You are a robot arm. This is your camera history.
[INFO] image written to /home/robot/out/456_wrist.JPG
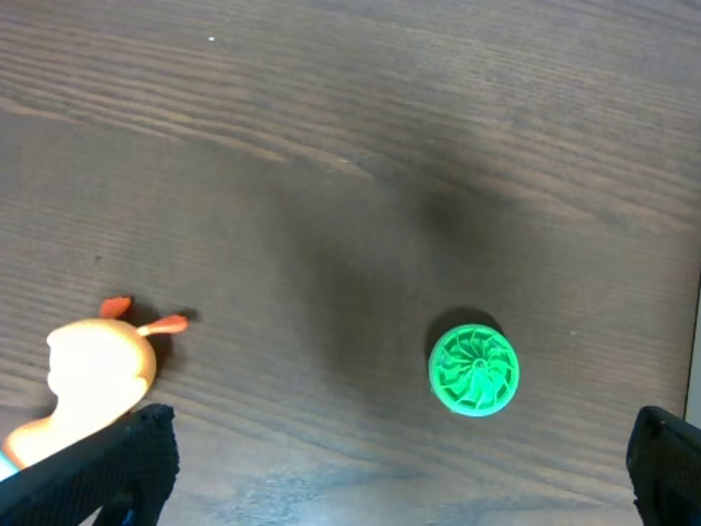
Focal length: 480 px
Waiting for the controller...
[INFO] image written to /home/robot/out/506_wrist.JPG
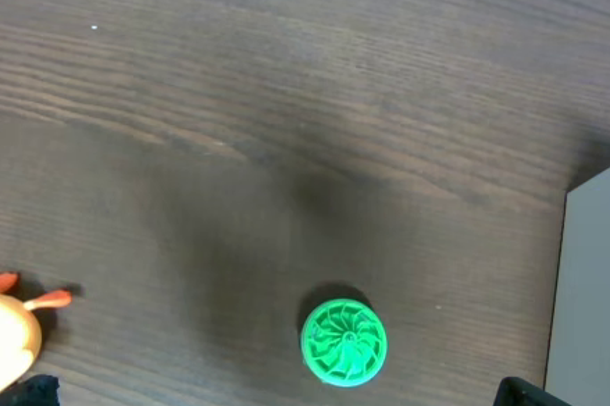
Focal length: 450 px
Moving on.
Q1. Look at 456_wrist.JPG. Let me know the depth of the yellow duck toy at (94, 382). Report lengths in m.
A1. about 0.249 m

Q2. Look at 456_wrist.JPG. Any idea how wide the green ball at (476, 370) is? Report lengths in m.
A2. about 0.051 m

